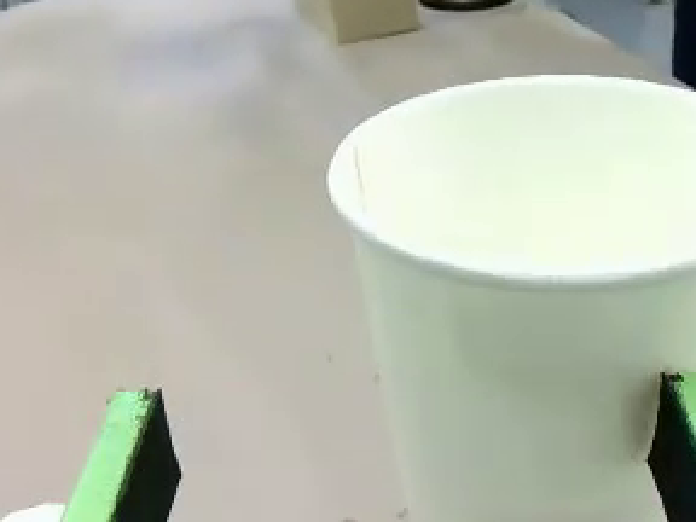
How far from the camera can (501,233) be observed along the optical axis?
7.94 inches

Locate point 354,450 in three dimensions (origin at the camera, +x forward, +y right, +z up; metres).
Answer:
(0.334, 0.002, -0.073)

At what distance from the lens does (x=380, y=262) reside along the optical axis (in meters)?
0.148

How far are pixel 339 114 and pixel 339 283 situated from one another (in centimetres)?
22.5

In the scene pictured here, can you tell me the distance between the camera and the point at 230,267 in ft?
1.512

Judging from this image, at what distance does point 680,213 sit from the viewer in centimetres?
18.3

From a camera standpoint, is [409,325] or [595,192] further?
[595,192]

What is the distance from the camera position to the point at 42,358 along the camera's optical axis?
0.405 meters

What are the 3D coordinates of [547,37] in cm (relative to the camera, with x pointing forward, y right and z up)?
(74.2, 17.5, 19.5)

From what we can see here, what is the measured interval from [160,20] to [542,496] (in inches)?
33.79

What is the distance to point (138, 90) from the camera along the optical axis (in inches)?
28.59

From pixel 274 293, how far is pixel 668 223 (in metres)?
0.272

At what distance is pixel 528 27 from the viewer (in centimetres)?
77.5

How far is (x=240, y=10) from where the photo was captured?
0.917 metres

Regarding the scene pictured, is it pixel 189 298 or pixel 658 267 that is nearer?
pixel 658 267

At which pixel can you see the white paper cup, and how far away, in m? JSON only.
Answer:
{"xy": [559, 354], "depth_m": 0.135}

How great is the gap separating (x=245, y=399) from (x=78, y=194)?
0.827 ft
